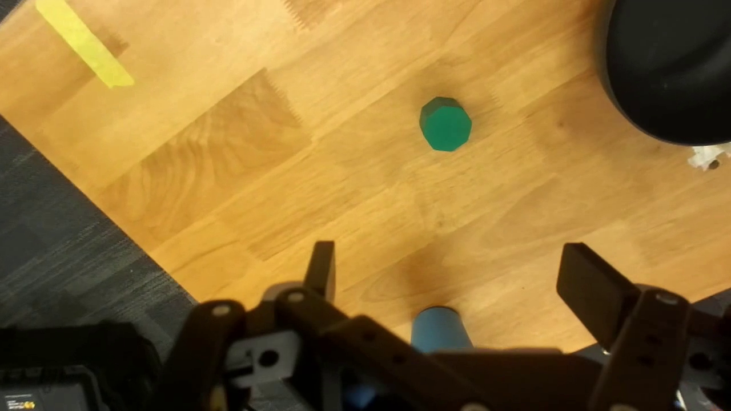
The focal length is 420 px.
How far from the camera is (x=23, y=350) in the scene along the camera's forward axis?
4.612 feet

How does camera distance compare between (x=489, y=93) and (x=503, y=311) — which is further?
(x=503, y=311)

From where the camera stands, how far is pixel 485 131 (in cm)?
38.3

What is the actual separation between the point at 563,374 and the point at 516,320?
0.424 m

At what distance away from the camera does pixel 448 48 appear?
35.2cm

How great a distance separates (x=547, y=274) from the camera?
45.1 cm

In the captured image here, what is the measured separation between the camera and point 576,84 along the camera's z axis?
36.2 centimetres

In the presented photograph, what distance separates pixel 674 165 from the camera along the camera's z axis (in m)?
0.392

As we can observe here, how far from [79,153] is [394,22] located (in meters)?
0.321

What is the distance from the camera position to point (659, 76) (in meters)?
0.354

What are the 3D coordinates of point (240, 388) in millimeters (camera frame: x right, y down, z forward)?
(-33, 47, 110)

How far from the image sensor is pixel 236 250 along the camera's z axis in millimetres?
451

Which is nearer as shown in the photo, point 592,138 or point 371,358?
point 371,358

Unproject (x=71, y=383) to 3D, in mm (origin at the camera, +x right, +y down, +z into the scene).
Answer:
(-869, 519, 1235)

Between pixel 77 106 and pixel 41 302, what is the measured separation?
1521mm

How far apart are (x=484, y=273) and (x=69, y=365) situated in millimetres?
1382

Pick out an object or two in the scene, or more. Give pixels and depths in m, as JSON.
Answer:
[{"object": "flat yellow strip", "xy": [85, 43], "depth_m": 0.359}]

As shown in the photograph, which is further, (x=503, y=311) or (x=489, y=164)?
(x=503, y=311)
